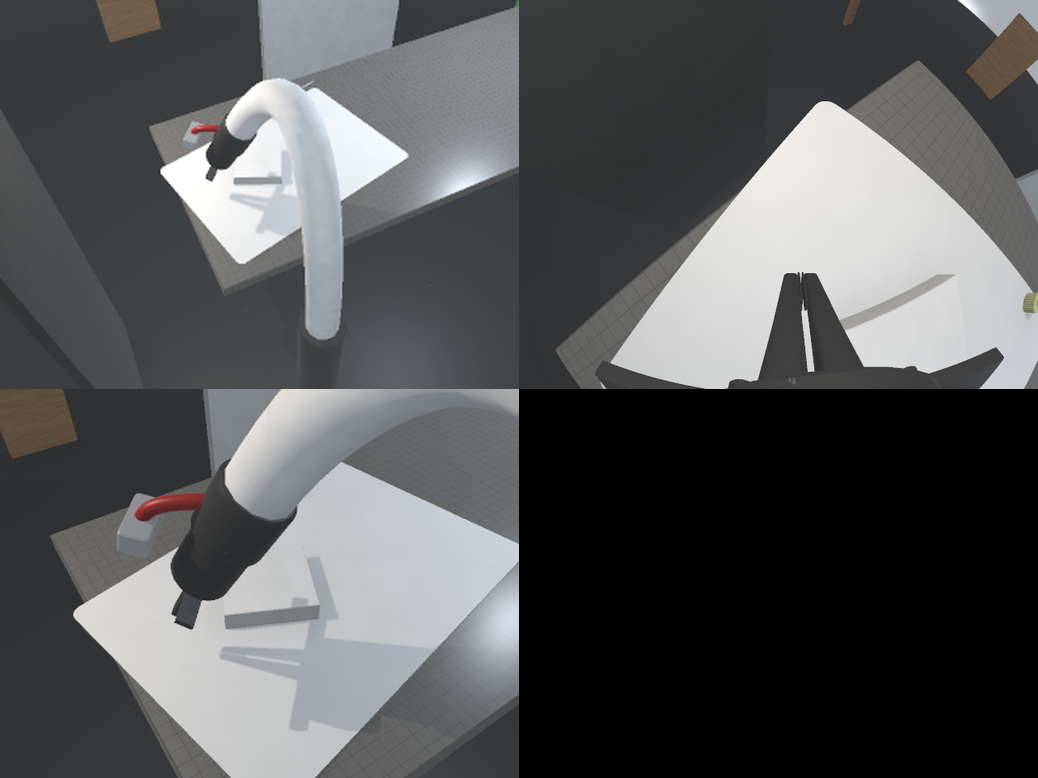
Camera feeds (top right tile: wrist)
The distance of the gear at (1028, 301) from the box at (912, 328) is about twenty-two centimetres.
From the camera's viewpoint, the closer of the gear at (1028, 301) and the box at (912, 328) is the box.
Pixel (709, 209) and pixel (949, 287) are one hundred seven centimetres apart.
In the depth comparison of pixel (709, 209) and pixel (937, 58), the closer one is pixel (709, 209).
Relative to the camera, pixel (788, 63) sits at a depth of one hundred thirty-eight centimetres.
